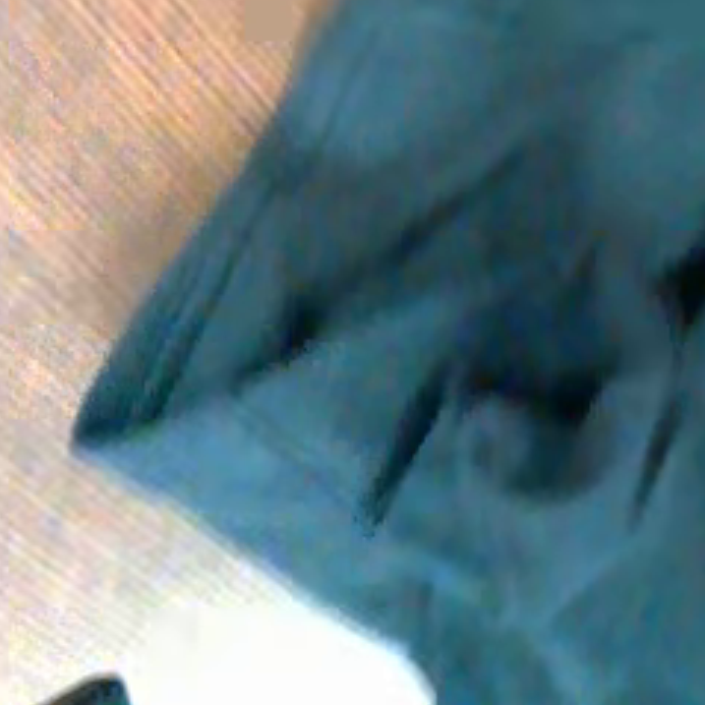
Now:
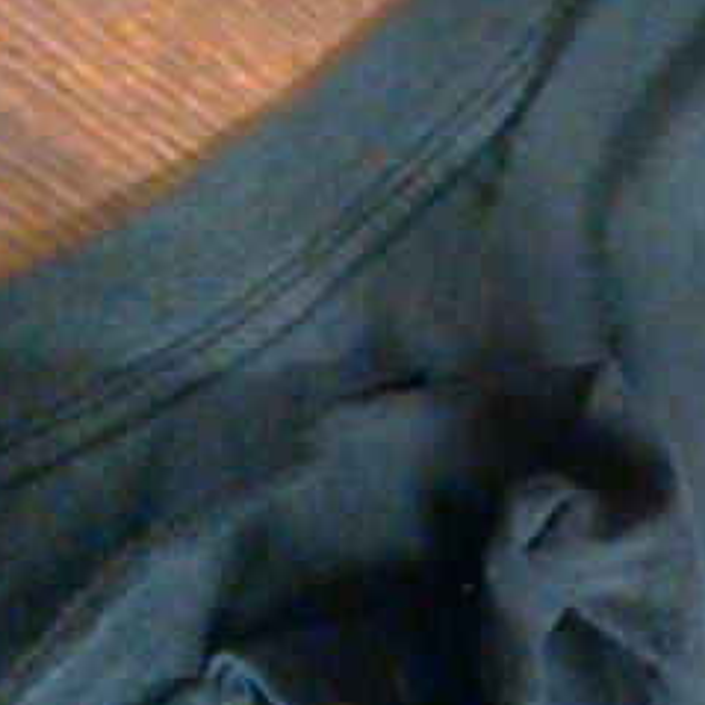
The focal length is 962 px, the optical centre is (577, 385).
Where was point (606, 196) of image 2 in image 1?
out of view
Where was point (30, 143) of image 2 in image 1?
out of view
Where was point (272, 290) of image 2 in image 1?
out of view
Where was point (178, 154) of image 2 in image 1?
out of view
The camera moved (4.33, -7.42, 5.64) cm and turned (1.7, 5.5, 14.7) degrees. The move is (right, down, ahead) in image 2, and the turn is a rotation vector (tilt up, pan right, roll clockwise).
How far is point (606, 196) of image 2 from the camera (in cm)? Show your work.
In image 1: out of view, so can't triangulate
Depth ≈ 16.0 cm
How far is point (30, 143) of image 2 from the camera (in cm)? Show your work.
In image 1: out of view, so can't triangulate
Depth ≈ 12.6 cm
